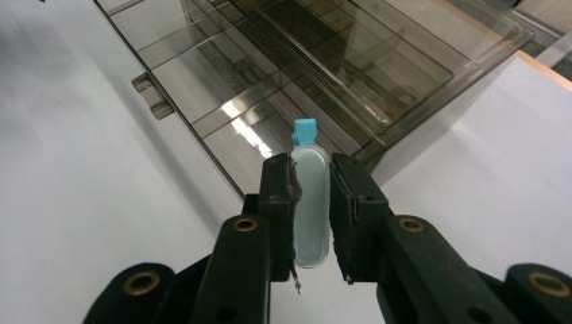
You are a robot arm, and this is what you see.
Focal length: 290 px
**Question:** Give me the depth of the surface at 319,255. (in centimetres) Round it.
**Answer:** 10 centimeters

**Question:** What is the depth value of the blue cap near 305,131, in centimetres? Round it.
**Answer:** 11 centimeters

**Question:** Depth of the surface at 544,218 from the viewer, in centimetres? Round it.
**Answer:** 23 centimeters

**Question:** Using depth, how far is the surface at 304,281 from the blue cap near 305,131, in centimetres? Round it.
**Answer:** 14 centimeters

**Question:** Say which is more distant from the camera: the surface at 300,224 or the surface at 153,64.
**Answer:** The surface at 153,64

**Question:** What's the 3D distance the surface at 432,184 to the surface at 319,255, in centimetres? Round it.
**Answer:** 17 centimeters

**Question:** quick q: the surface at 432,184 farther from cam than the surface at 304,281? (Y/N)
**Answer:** Y

